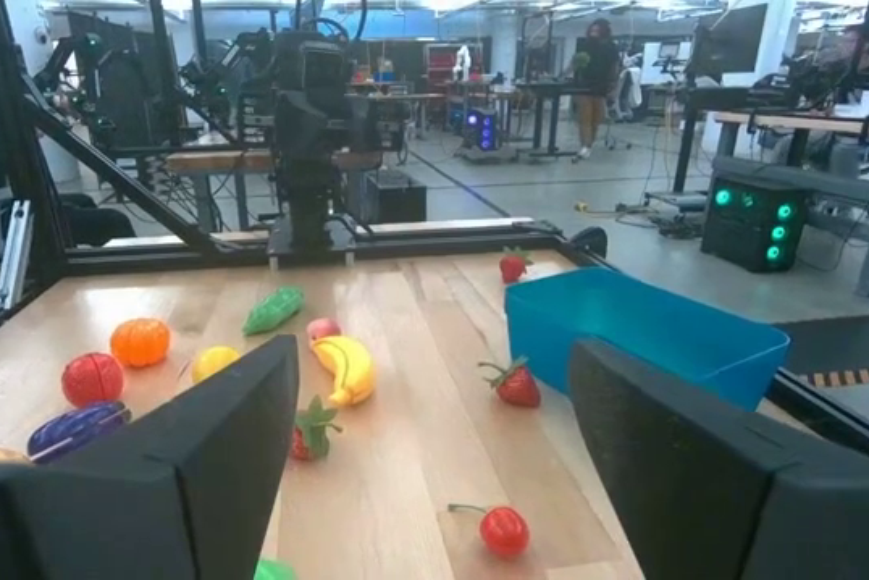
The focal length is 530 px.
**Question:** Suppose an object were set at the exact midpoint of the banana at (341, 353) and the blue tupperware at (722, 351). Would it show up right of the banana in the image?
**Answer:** yes

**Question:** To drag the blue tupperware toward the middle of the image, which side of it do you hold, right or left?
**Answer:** left

